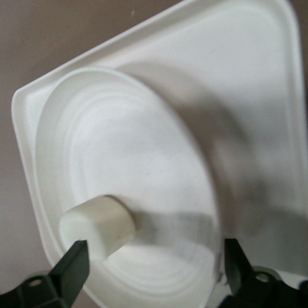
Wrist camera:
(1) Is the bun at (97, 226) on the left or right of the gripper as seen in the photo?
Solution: Left.
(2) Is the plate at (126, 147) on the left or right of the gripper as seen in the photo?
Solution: Left.
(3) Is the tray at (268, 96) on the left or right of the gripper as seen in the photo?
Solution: Right.
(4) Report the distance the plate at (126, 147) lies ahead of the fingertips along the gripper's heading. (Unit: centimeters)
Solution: 3.9 cm.
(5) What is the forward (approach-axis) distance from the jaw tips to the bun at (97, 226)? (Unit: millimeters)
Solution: 16 mm.
